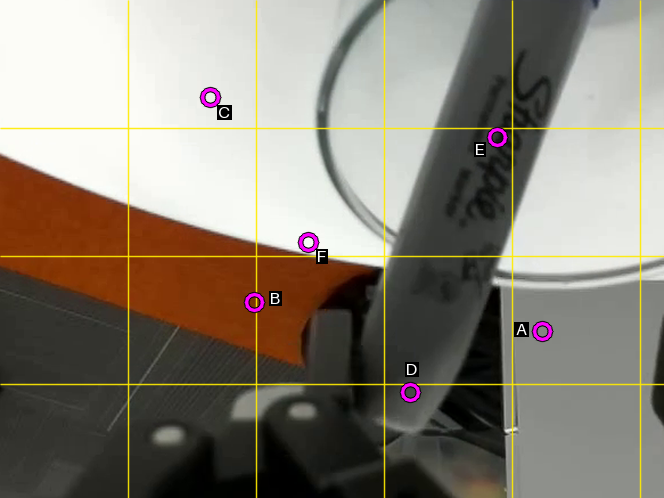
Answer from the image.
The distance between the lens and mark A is 122.3 cm.
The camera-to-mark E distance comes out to 13.6 cm.
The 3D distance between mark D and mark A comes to 112.8 cm.
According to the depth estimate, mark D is 13.9 cm from the camera.
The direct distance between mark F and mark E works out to 16.8 cm.
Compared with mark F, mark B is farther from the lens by 139.7 cm.
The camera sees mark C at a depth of 25.0 cm.
